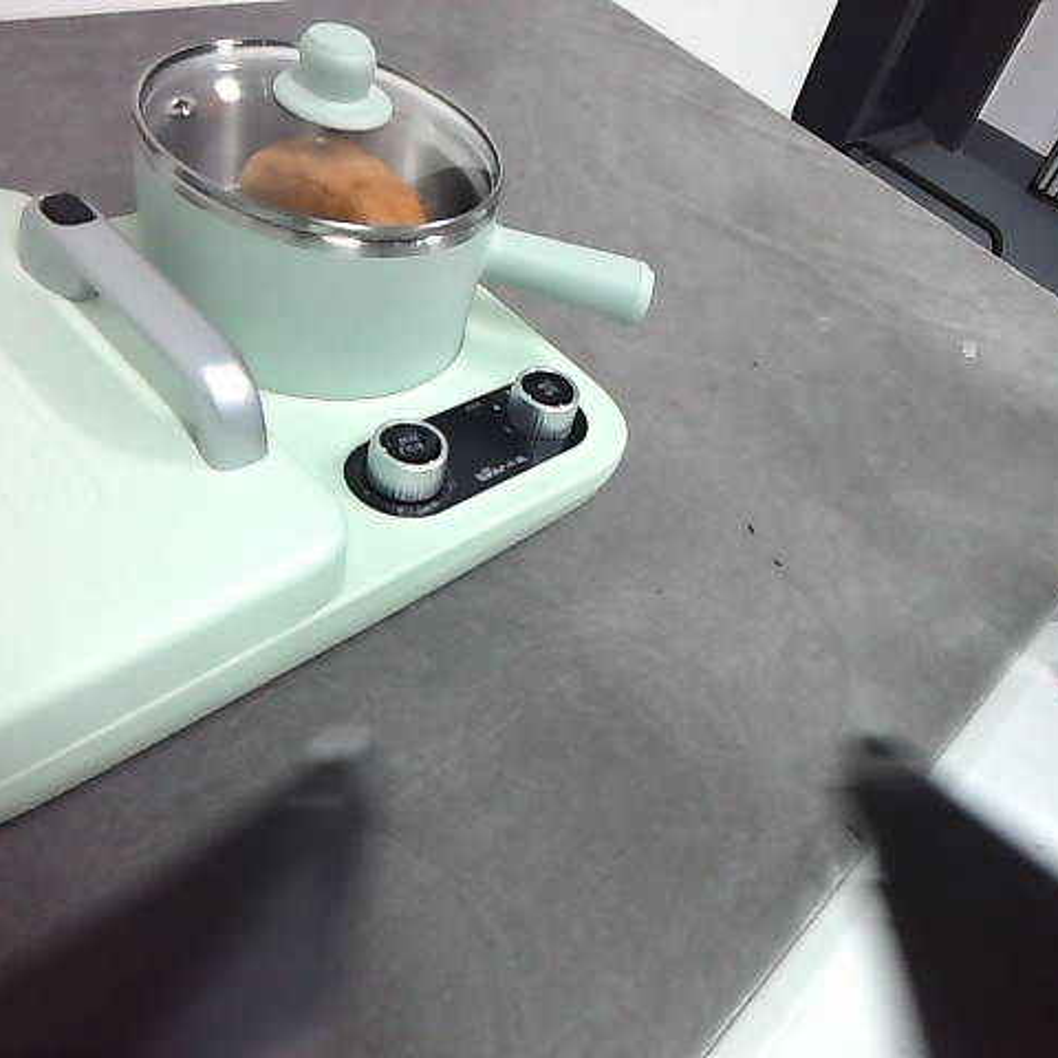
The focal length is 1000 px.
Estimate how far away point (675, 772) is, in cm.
44.5
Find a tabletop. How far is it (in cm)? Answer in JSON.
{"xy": [816, 488], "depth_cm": 61.8}
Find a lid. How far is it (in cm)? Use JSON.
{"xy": [318, 126], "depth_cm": 42.3}
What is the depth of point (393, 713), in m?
0.423
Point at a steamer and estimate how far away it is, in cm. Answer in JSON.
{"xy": [322, 298], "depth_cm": 41.6}
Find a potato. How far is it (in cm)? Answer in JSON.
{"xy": [331, 186], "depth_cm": 42.9}
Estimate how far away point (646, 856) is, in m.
0.413
